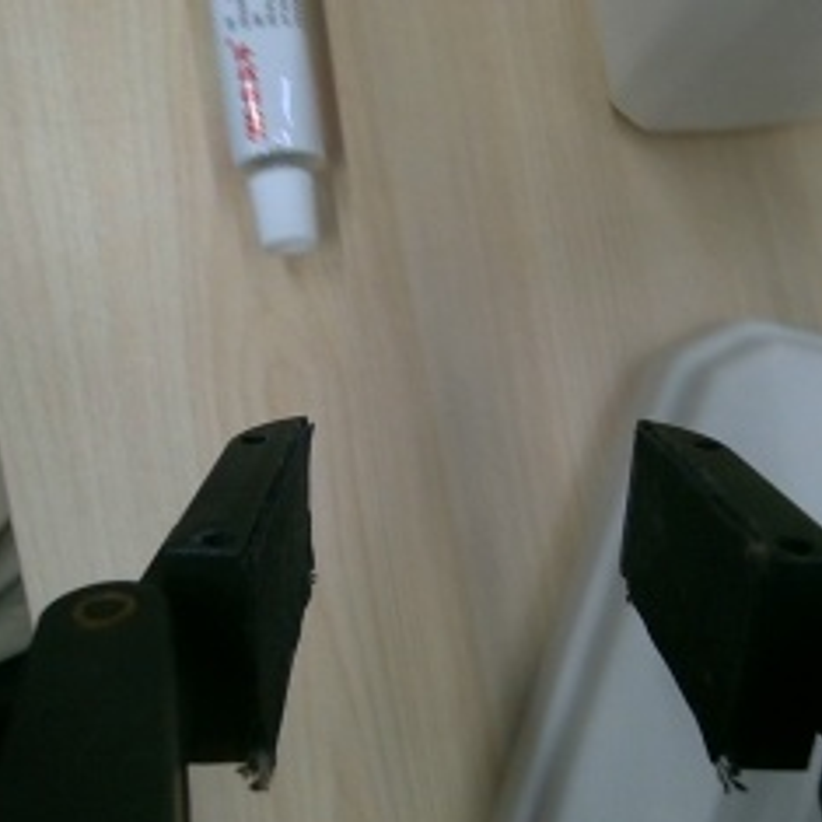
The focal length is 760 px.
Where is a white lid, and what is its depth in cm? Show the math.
Position in the image: (285, 204)
Edges: (280, 166), (287, 253)
Apparent size = √((287 - 280)² + (253 - 166)²) = 87 px
True size ≈ 1.9 cm
Depth = focal length × true size / apparent size = 760 × 1.9 / 87 = 16.6 cm
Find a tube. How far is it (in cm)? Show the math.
Position in the image: (267, 92)
Edges: (230, 130), (320, 118)
Apparent size = √((320 - 230)² + (130 - 118)²) = 91 px
True size ≈ 2.0 cm
Depth = focal length × true size / apparent size = 760 × 2.0 / 91 = 16.7 cm
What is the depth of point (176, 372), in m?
0.186
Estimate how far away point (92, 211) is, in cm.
18.4
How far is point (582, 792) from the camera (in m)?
0.168
